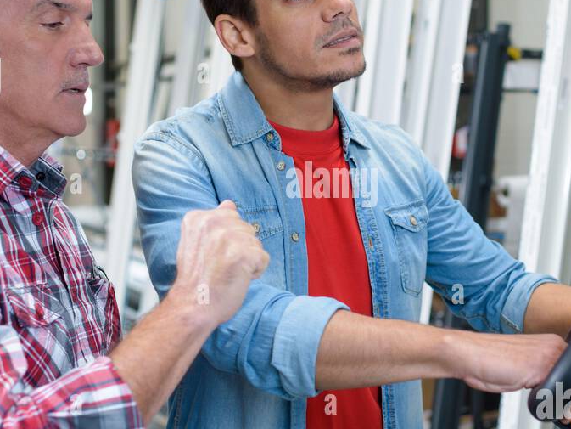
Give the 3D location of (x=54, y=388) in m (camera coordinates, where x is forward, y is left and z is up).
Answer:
(0.93, 0.24, -0.18)

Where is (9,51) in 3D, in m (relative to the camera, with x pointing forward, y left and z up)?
(1.21, 0.37, 0.22)

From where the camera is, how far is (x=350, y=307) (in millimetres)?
1453

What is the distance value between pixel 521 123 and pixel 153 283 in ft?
17.7

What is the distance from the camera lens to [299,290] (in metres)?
1.39

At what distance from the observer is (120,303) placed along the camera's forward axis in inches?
206

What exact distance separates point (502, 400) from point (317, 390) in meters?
1.35

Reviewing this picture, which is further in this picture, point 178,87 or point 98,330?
point 178,87

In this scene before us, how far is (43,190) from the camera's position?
49.3 inches

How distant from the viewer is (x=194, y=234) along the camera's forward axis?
1.08 meters

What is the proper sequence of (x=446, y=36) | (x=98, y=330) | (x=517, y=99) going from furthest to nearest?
(x=517, y=99) > (x=446, y=36) > (x=98, y=330)

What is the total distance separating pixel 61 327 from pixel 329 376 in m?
0.35

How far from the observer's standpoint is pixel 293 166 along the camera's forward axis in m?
1.47

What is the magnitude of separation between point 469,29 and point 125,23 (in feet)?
16.1

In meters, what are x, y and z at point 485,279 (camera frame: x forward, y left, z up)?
(1.49, -0.34, -0.11)

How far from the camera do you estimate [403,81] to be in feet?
9.85

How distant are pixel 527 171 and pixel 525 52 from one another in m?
2.55

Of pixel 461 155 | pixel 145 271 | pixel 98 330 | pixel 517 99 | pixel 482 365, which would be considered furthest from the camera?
pixel 517 99

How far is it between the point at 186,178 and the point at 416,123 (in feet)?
5.79

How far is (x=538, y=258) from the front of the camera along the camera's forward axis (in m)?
2.32

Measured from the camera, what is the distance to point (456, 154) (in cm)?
410

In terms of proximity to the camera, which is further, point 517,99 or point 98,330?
point 517,99

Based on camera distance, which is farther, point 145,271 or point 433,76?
point 145,271
